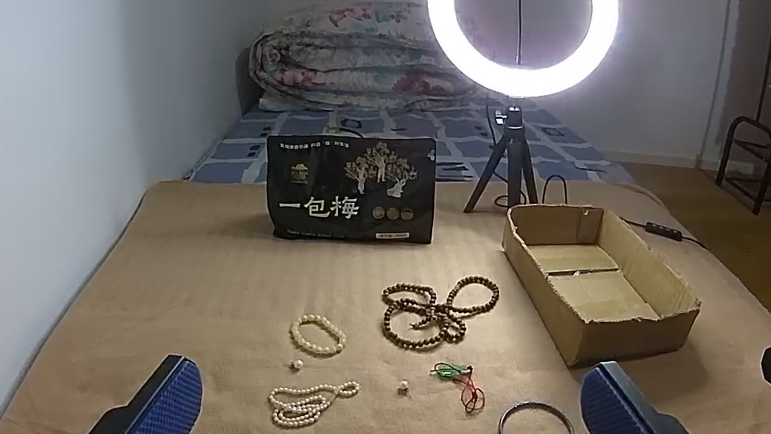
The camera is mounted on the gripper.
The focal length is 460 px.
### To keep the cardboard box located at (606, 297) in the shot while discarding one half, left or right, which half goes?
left

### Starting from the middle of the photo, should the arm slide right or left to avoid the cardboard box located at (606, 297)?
left

